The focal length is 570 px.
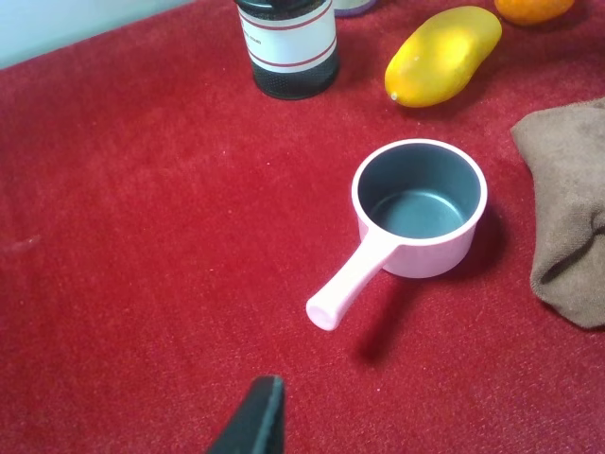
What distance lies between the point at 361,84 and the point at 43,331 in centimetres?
29.8

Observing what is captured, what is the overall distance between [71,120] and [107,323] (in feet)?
0.668

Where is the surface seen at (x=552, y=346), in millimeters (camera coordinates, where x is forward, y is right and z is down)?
(323, 136, 65)

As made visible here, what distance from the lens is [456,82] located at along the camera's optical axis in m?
0.424

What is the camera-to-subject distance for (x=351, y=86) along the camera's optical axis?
18.54 inches

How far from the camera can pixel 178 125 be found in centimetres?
46.3

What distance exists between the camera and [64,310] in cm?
36.8

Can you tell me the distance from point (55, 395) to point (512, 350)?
0.262 m

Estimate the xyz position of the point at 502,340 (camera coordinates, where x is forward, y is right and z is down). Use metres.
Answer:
(0.327, 0.110, 0.063)

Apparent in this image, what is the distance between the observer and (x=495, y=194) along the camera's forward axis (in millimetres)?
390

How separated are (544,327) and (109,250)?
0.922 ft

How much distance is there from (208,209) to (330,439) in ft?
0.596

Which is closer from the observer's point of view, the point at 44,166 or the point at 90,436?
the point at 90,436

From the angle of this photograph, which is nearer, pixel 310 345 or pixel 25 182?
pixel 310 345

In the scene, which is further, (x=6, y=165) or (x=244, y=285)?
(x=6, y=165)

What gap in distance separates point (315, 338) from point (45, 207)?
0.746ft

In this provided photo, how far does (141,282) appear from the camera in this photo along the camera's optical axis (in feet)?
1.233

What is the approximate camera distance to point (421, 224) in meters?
0.376

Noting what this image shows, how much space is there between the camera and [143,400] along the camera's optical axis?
1.074 ft

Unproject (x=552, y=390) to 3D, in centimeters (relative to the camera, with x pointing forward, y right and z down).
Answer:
(30.8, 13.0, 8.5)

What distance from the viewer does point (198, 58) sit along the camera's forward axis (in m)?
0.513
